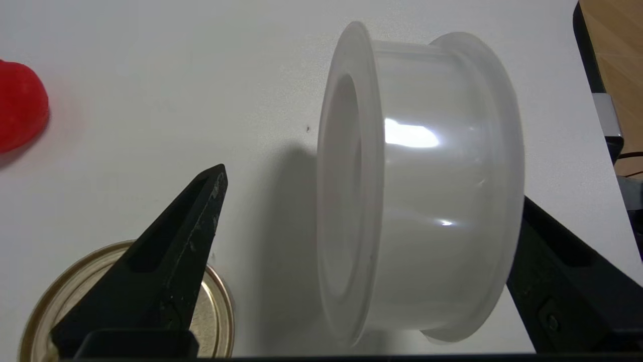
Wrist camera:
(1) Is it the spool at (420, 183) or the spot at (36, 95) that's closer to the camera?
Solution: The spool at (420, 183), it seems.
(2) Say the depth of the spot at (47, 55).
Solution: It's 0.173 m away.
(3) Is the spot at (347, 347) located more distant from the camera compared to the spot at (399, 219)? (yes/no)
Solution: Yes.
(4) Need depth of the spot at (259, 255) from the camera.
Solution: 0.158 m from the camera.
